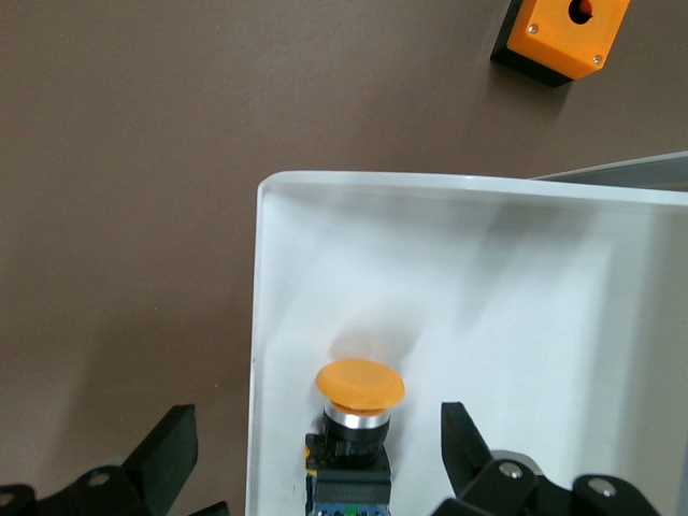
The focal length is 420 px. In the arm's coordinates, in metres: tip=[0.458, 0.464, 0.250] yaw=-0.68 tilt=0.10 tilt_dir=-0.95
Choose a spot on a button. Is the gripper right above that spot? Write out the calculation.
Button: at (359, 387)
Going straight down, the gripper lands at: (317, 390)
Gap right in the image ≈ 0.017 m
Gap up in the image ≈ 0.004 m
Image right, in the arm's axes = (cos(yaw), sin(yaw)) = (cos(-0.68), sin(-0.68)) = (0.778, -0.629)
Image up, in the arm's axes = (-sin(yaw), cos(yaw)) = (0.629, 0.778)
Move = gap right * image right + gap up * image up = 0.017 * (0.778, -0.629) + 0.004 * (0.629, 0.778) = (0.016, -0.008) m
New position = tip + move = (0.458, 0.464) + (0.016, -0.008) = (0.474, 0.456) m
Length of the move = sqrt(0.016^2 + (-0.008)^2) = 0.018 m
Lined up (within 0.02 m)? 0.018 < 0.02, so yes
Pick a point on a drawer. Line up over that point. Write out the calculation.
Drawer: at (504, 270)
Going straight down, the gripper lands at: (317, 390)
Gap right in the image ≈ 0.093 m
Gap up in the image ≈ 0.048 m
Image right, in the arm's axes = (cos(yaw), sin(yaw)) = (cos(-0.68), sin(-0.68)) = (0.778, -0.629)
Image up, in the arm's axes = (-sin(yaw), cos(yaw)) = (0.629, 0.778)
Move = gap right * image right + gap up * image up = 0.093 * (0.778, -0.629) + 0.048 * (0.629, 0.778) = (0.103, -0.021) m
New position = tip + move = (0.458, 0.464) + (0.103, -0.021) = (0.561, 0.443) m
Length of the move = sqrt(0.103^2 + (-0.021)^2) = 0.105 m
Already lined up (within 0.02 m)? 0.105 >= 0.02, so no
